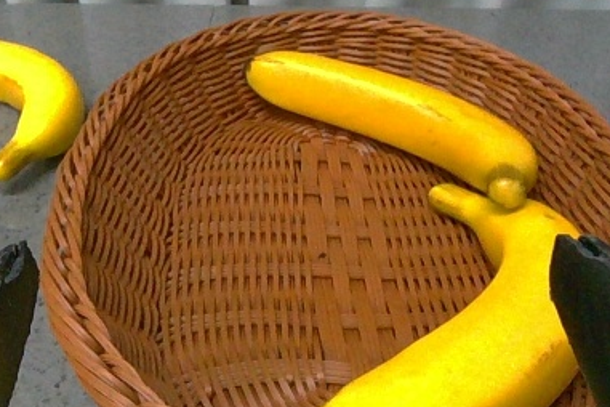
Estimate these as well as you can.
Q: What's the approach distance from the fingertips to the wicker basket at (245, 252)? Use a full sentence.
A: Counting only the direction the gripper points, the wicker basket at (245, 252) is ahead of the jaw tips by 15.9 cm.
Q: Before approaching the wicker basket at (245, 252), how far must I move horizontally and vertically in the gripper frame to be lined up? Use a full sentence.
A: Aligning the claw with the wicker basket at (245, 252) in the tool frame takes 0.2 cm right and 14.5 cm down.
